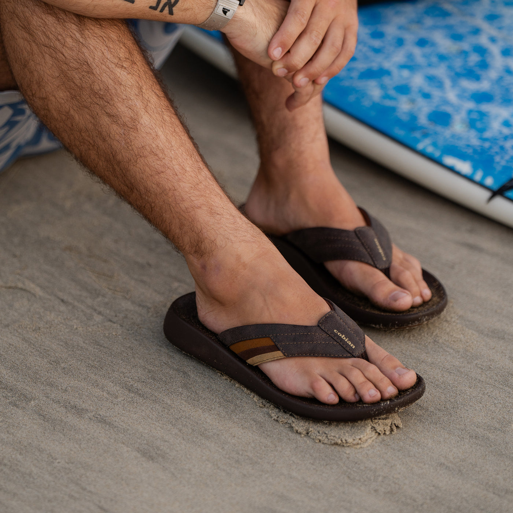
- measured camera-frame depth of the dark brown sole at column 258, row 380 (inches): 31.7
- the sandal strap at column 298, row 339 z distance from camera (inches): 31.3
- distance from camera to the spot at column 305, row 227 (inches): 37.9
